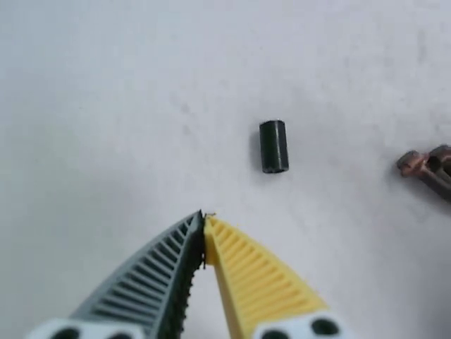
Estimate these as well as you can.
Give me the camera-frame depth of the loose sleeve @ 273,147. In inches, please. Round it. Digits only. 9
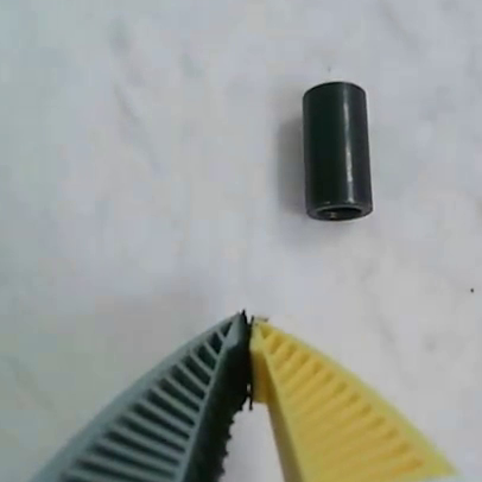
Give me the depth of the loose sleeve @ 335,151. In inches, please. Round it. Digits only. 6
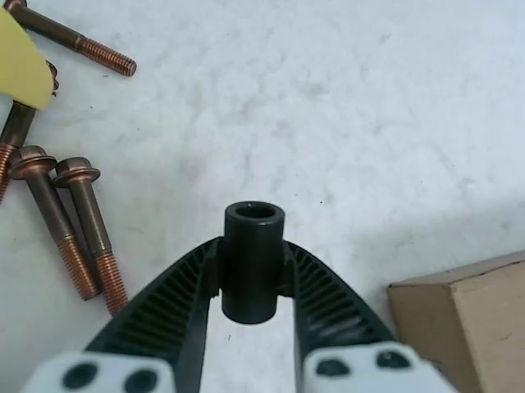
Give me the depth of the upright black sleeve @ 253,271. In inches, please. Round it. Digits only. 5
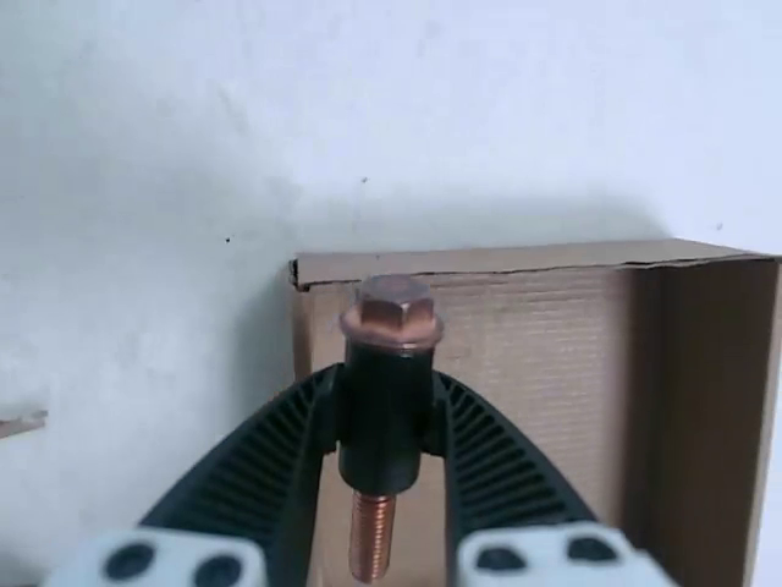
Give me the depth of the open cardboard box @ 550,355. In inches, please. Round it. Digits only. 9
